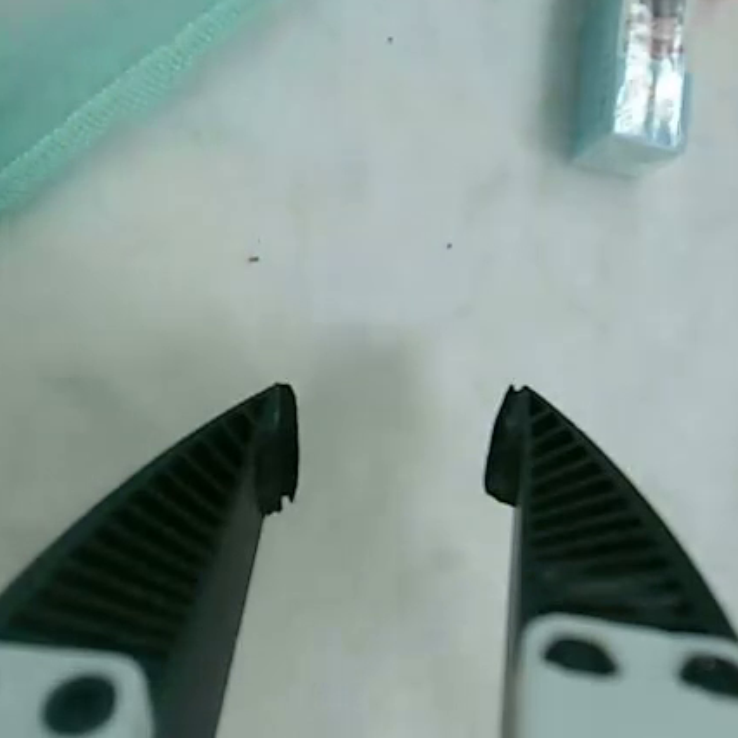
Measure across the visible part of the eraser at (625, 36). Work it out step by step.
Real size ≈ 2.6 cm
Endpoints: (582, 32), (689, 42)
Apparent size = √((689 - 582)² + (42 - 32)²) = 107 px
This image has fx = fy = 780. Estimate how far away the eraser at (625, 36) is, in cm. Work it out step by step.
Distance = focal length · real size / apparent size = 780 · 2.6 / 107 = 19.0 cm
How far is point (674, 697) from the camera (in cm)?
7.1
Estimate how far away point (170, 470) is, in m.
0.116
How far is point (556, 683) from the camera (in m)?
0.071
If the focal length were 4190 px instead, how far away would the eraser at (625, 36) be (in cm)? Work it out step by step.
Distance = focal length · real size / apparent size = 4190 · 2.6 / 107 = 101.8 cm
